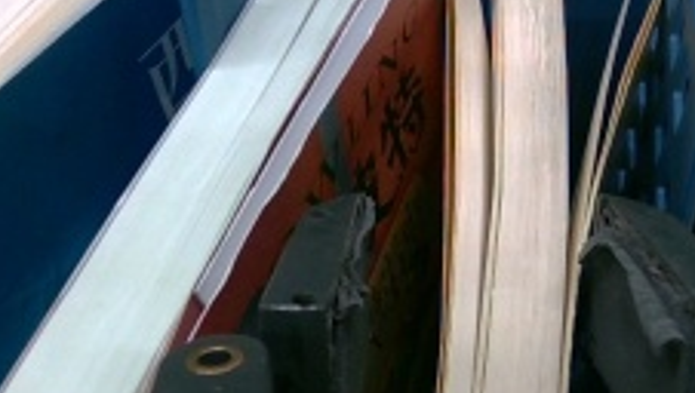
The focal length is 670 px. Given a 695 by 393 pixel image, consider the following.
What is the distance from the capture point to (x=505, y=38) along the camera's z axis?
14.1 cm

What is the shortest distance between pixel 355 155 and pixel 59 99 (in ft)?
0.193

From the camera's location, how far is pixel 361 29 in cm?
11.8

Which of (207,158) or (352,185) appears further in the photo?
(352,185)

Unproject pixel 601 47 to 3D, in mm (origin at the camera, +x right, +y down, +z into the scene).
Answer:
(76, -45, 194)

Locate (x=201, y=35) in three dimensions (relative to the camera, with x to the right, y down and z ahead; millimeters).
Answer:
(-24, -27, 114)

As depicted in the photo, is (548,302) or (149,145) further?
(149,145)

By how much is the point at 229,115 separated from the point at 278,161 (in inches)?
0.56

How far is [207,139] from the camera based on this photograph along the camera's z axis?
105 mm

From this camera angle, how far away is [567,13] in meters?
0.188

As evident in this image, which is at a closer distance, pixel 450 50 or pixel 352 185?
pixel 352 185

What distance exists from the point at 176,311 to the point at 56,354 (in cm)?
1.5

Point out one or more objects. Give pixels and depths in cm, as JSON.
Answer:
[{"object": "cream-edged book", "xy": [512, 219], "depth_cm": 11.2}]

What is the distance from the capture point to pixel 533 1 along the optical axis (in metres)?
0.148

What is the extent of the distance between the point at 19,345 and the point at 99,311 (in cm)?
6.4

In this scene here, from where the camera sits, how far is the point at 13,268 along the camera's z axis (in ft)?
0.443

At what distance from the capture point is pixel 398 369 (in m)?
0.170

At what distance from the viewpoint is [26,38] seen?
13.1 cm
